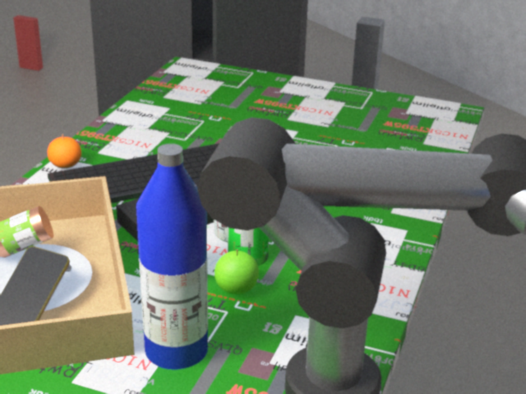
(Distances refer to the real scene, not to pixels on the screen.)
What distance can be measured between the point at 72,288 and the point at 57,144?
409mm

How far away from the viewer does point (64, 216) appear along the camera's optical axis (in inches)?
58.42

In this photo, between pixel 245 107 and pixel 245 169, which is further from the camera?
pixel 245 107

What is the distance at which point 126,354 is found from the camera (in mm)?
1189

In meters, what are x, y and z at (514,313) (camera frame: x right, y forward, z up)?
(0.811, 2.796, -0.377)

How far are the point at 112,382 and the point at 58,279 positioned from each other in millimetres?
188

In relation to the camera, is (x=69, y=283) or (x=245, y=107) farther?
(x=245, y=107)

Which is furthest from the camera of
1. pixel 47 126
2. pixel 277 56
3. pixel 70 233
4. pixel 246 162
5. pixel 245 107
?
pixel 47 126

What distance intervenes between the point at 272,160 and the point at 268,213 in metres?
0.059

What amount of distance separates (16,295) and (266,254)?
1.289ft

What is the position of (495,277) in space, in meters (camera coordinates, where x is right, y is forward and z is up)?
(0.794, 2.971, -0.274)

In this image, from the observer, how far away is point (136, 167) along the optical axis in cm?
162.6

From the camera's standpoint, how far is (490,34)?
13.635ft

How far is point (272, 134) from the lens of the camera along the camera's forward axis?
1.001 m

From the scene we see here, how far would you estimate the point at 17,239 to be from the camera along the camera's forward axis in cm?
132.2

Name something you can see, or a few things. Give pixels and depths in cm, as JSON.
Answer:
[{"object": "bottle", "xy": [173, 265], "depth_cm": 108.5}]

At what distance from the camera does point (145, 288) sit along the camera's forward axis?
1122mm

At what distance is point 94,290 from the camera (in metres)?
1.313
